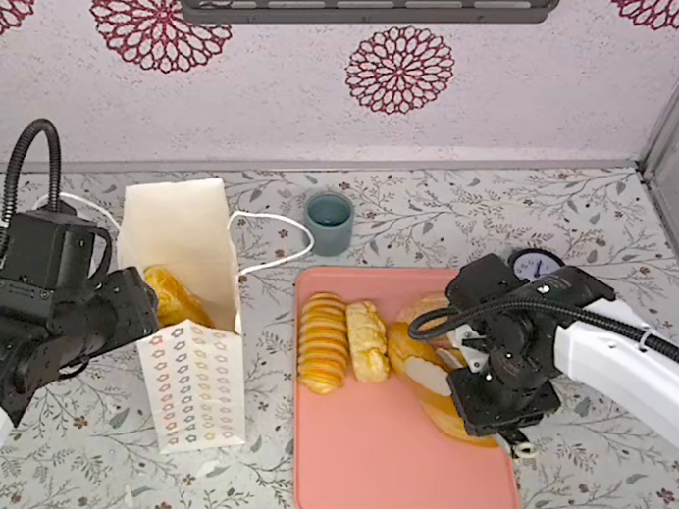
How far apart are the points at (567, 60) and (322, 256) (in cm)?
48.9
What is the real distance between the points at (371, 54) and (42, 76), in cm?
51.2
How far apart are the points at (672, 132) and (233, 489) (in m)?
0.910
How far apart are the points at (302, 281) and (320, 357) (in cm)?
15.2
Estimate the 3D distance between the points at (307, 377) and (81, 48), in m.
0.594
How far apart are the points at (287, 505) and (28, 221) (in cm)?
51.0
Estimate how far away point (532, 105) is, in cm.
120.6
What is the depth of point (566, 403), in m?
0.963
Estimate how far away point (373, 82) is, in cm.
116.9
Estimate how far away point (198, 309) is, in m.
0.984
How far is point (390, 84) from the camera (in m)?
1.178
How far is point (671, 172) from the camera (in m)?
1.252
